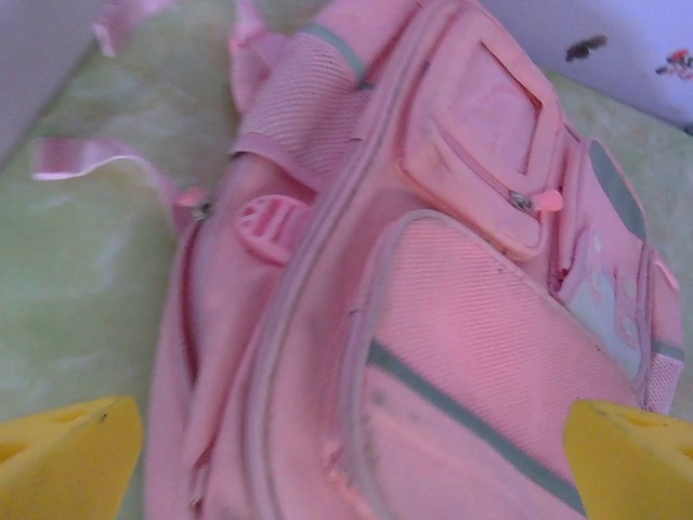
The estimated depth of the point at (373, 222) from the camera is 197 mm.
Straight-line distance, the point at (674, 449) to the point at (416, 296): 127 mm.
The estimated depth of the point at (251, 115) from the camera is 220 mm.
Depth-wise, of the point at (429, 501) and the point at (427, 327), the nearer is the point at (429, 501).
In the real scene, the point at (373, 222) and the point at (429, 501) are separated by 115 mm, point to point.
